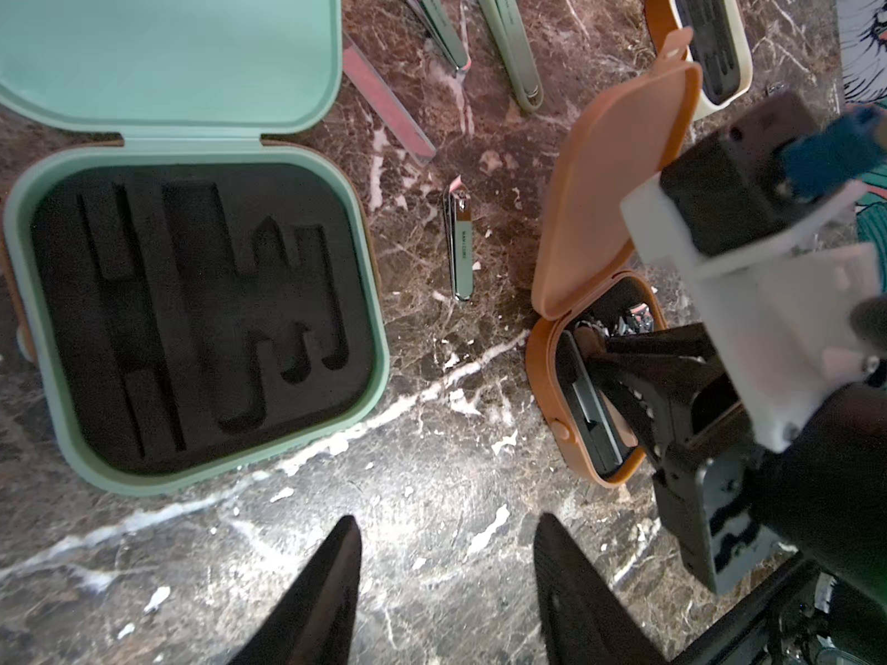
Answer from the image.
<question>If I'm looking through this camera, how far away is the mint clipper?</question>
<answer>19.4 centimeters</answer>
<question>If I'm looking through this camera, how far away is the mint case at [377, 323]?</question>
<answer>16.0 centimeters</answer>
<question>If I'm looking through this camera, how far away is the pink file?</question>
<answer>18.7 centimeters</answer>
<question>Estimate how far the mint case sits to the left or right of the gripper tips.</question>
<answer>2.9 centimeters left</answer>
<question>Does the end effector need a leftward or rightward shift to align with the pink file?</question>
<answer>left</answer>
<question>wrist cam says up or down from the gripper's centerline for the mint clipper?</question>
<answer>up</answer>
